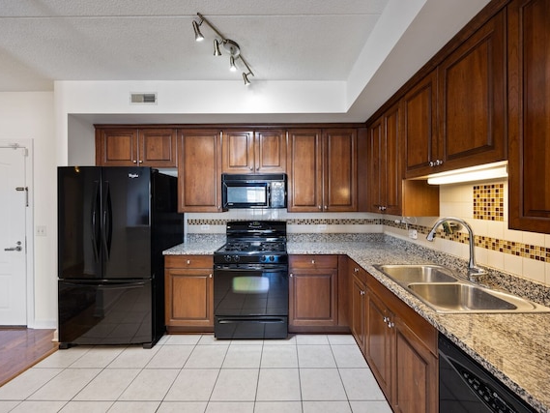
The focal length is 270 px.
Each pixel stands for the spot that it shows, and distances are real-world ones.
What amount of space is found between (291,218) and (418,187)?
1.56 meters

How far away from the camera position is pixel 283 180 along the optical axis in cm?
308

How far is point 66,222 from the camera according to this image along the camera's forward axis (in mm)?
2671

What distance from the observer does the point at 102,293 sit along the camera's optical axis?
8.71 ft

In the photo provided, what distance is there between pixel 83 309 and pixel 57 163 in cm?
145

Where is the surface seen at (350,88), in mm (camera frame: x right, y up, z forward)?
(723, 1127, 2596)

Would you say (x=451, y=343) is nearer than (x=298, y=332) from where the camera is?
Yes

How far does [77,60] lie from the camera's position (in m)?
2.42

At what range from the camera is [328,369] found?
2.27 meters

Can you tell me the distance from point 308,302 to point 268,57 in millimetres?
2346

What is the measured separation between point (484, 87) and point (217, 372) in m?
2.63

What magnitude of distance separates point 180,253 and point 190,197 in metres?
0.67

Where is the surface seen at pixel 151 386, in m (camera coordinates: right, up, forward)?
(-0.94, -1.37, 2.12)

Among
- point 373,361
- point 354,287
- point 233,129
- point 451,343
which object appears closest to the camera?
point 451,343

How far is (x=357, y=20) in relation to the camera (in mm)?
1856

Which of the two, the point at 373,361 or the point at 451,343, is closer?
the point at 451,343

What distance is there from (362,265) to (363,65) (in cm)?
161

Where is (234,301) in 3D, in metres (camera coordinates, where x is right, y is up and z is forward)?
(-0.40, -0.95, 2.76)

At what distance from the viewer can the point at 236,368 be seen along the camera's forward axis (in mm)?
2309

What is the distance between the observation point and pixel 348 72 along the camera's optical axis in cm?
255

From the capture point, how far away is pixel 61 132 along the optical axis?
9.27ft

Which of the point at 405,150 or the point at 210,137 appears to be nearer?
the point at 405,150

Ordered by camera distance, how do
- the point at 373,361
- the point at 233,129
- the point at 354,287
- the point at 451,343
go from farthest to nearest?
the point at 233,129
the point at 354,287
the point at 373,361
the point at 451,343
